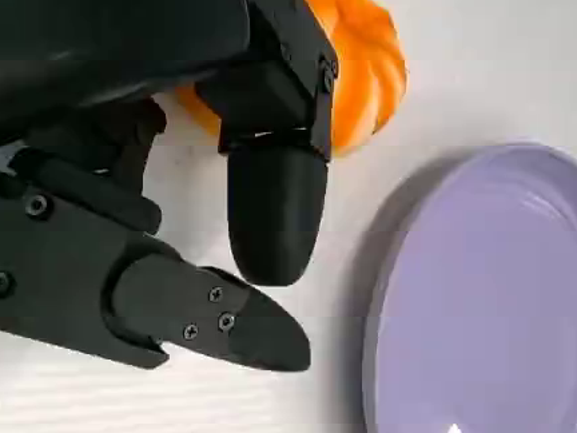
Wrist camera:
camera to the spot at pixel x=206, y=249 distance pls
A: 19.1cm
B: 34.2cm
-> A
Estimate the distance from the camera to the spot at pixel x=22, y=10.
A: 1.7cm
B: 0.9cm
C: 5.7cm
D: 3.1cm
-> C
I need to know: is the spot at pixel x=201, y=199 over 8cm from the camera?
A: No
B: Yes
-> B
